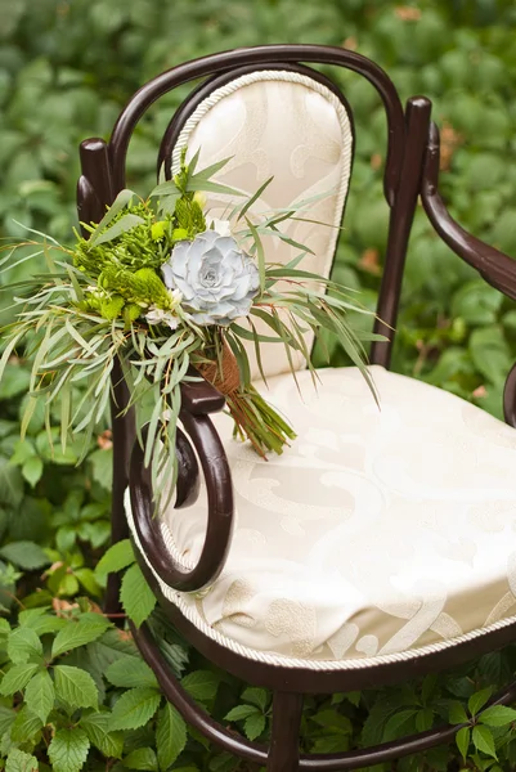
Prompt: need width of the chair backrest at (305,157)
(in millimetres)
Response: 499 millimetres

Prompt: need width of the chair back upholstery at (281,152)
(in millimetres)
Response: 284 millimetres

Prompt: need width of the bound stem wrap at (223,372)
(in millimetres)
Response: 49 millimetres

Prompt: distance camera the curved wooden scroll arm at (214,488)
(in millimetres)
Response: 1909 millimetres

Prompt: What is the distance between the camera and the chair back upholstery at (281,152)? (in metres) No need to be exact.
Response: 2.27 metres

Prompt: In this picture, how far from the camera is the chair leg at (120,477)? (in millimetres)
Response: 2345 millimetres

